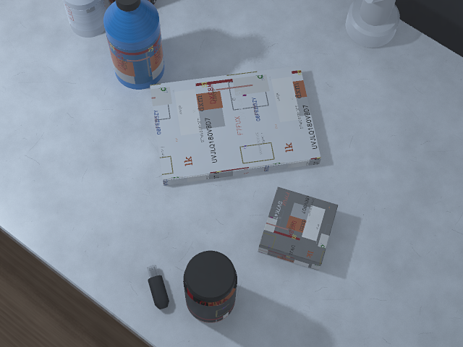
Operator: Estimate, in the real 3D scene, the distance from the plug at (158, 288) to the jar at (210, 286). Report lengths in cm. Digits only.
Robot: 11.9
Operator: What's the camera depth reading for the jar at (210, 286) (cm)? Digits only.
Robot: 82.7
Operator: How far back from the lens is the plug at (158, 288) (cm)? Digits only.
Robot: 92.4
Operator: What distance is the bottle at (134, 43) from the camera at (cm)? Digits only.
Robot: 94.3
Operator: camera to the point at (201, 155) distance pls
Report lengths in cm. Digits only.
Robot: 99.3
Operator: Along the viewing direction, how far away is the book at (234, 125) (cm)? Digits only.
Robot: 101.1
